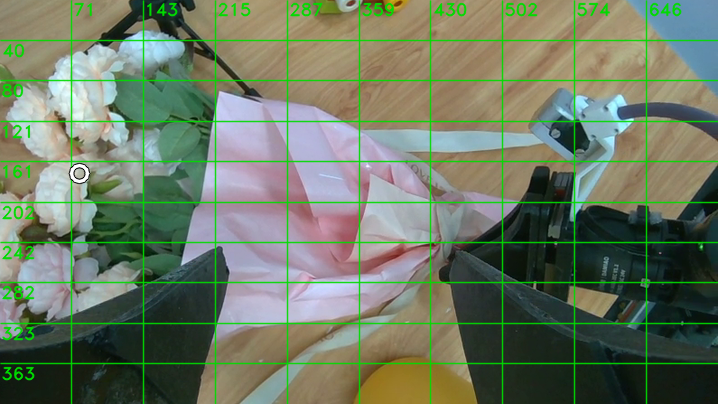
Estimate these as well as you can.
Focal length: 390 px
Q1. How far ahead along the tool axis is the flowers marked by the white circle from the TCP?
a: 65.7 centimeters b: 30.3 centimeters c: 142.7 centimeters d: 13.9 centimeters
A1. d

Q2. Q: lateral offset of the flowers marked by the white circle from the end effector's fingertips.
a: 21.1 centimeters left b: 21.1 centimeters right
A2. a

